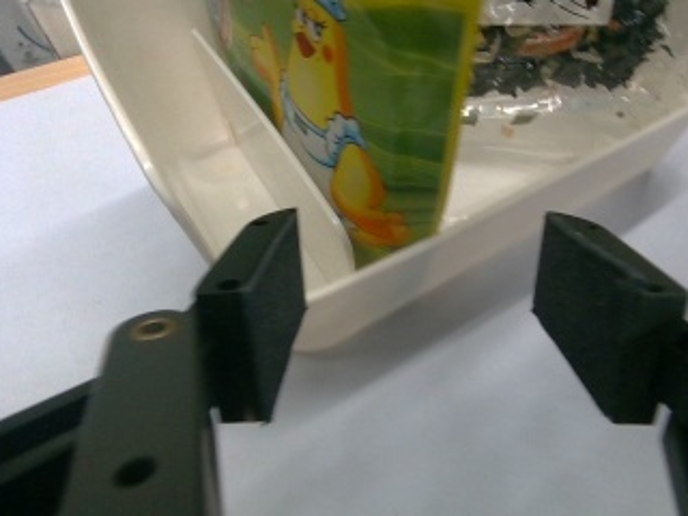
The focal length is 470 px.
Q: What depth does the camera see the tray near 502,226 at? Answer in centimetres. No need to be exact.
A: 16 centimeters
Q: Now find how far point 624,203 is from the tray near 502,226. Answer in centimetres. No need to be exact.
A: 9 centimeters
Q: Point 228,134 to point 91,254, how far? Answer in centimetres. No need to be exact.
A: 8 centimeters
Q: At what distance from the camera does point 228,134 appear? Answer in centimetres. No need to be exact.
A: 23 centimeters
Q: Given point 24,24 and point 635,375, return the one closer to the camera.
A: point 635,375
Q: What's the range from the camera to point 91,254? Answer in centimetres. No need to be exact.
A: 21 centimeters
